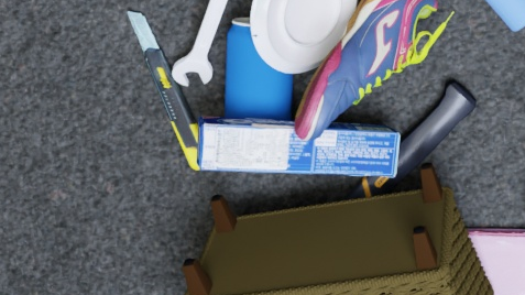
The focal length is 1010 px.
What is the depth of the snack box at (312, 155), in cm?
114.7
